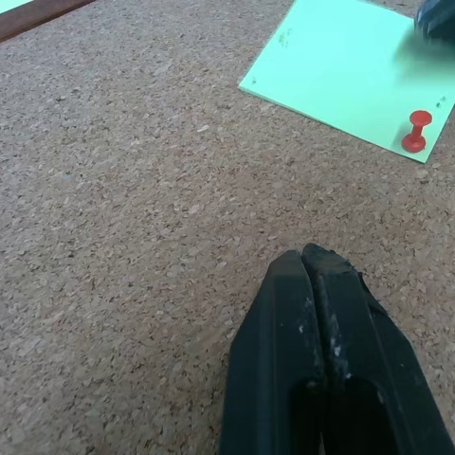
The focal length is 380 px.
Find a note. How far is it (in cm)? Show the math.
Position in the image: (360, 69)
Opposite edges: (274, 32), (452, 106)
Span in the image = √((452 - 274)² + (106 - 32)²) = 193 px
Real span ≈ 8.4 cm
Depth = focal length × real span / span in the image = 380 × 8.4 / 193 = 16.5 cm
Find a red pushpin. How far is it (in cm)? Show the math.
Position in the image: (415, 132)
Opposite edges: (410, 151), (424, 111)
Span in the image = √((424 - 410)² + (151 - 111)²) = 42 px
Real span ≈ 1.4 cm
Depth = focal length × real span / span in the image = 380 × 1.4 / 42 = 12.7 cm
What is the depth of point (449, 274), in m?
0.104
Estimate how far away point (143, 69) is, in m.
0.153
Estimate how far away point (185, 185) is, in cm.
12.1
